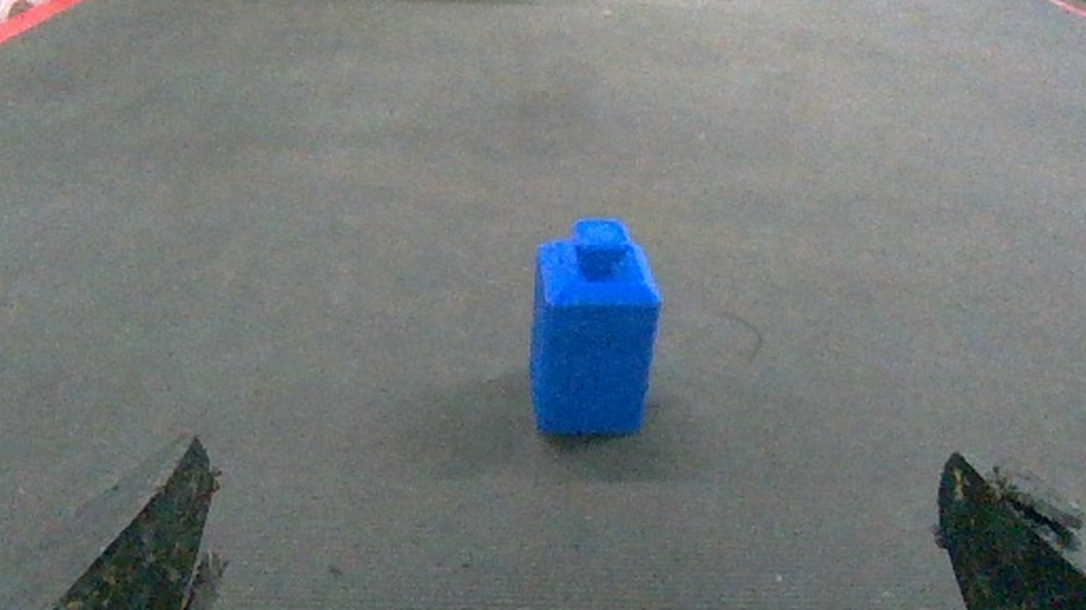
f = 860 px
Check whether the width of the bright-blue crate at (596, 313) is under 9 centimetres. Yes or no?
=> Yes
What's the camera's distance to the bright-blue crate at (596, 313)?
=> 33.3 centimetres
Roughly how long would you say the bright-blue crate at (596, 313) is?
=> 9.2 centimetres
